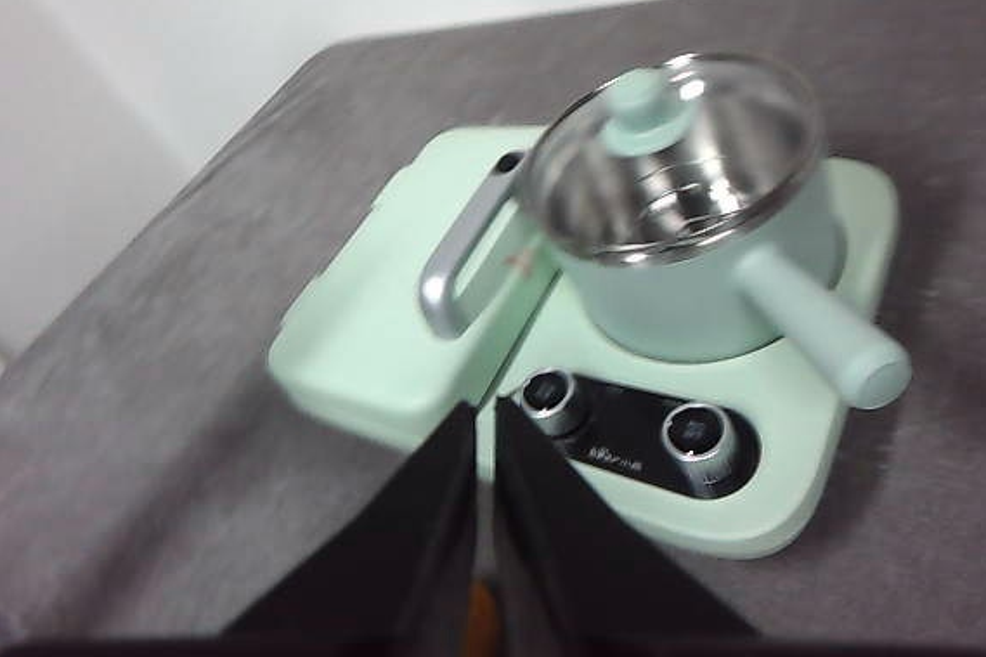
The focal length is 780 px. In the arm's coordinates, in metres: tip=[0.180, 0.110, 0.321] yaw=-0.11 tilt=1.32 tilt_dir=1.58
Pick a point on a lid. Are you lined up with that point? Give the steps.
Lid: at (673, 158)
Spot straight below the gripper: below the image
Gap right in the image ≈ 0.041 m
Gap up in the image ≈ 0.268 m
Image right, in the arm's axes = (cos(yaw), sin(yaw)) = (cos(-0.11), sin(-0.11)) = (0.994, -0.110)
Image up, in the arm's axes = (-sin(yaw), cos(yaw)) = (0.110, 0.994)
Move = gap right × image right + gap up × image up = 0.041 × (0.994, -0.110) + 0.268 × (0.110, 0.994) = (0.070, 0.262) m
Target = tip + move = (0.180, 0.110) + (0.070, 0.262) = (0.250, 0.372) m
Distance to move = √(0.070² + 0.262²) = 0.271 m
Lined up (within 0.02 m)? 0.271 ≥ 0.02, so no
